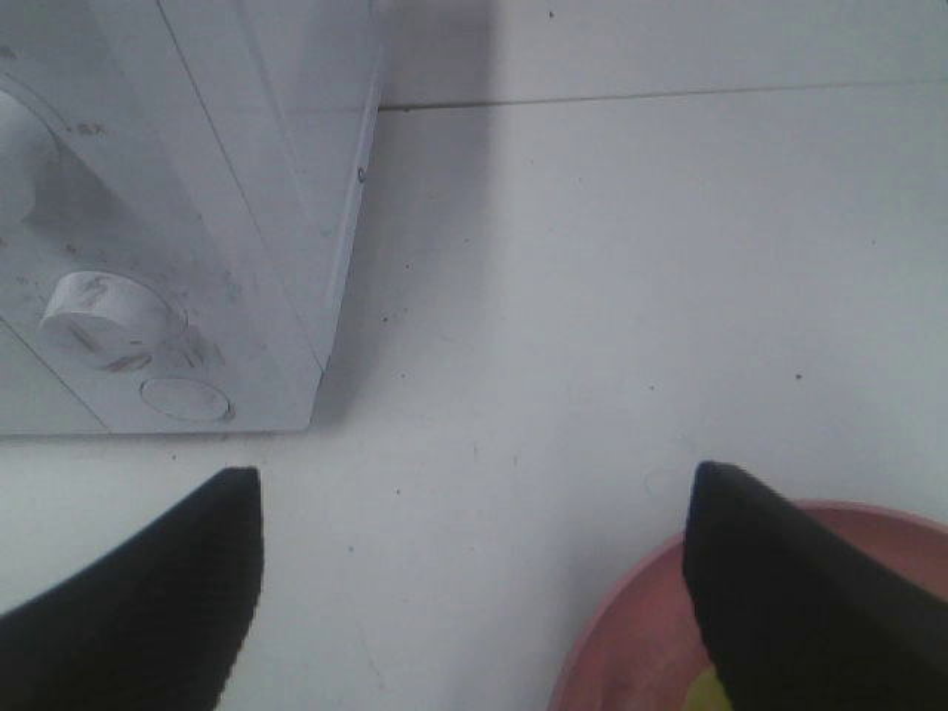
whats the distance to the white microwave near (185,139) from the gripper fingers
15.3 cm
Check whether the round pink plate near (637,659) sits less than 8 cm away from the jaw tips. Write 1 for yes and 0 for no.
0
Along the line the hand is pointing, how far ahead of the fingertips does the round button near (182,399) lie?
17.9 cm
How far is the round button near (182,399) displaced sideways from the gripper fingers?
11.7 cm left
